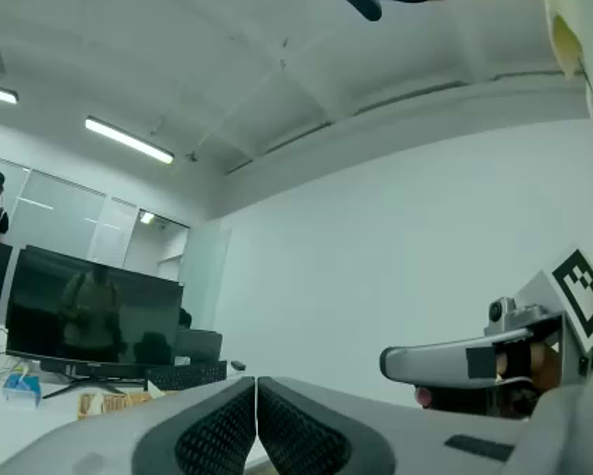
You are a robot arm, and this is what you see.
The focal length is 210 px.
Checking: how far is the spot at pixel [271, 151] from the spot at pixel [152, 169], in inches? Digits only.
74.3

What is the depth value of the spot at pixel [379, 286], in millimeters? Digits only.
1462

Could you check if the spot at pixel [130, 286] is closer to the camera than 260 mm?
no

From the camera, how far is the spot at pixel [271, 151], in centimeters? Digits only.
318.0

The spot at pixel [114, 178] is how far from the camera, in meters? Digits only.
2.385

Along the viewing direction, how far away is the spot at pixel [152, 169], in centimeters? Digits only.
287.0

